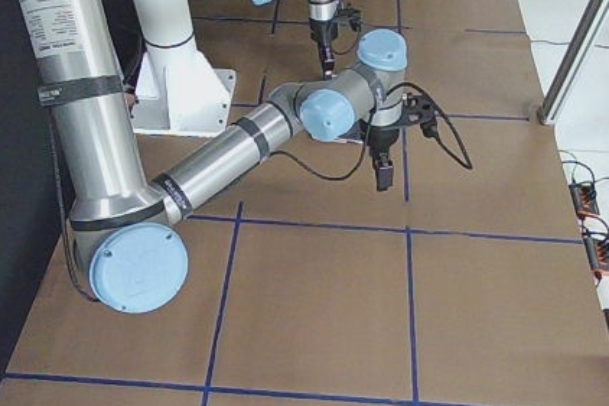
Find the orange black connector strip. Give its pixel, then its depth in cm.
(599, 252), 128.4 cm
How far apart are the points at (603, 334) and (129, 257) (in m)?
0.95
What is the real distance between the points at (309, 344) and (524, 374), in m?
0.42
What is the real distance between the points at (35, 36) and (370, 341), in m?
0.78
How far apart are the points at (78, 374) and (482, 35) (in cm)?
148.7
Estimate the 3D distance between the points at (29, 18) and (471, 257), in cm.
95.3
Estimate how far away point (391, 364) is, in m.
1.05
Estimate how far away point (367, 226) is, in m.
1.25
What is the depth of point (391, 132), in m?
0.94
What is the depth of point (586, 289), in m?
1.15
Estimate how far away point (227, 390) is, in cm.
102.6
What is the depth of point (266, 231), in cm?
123.7
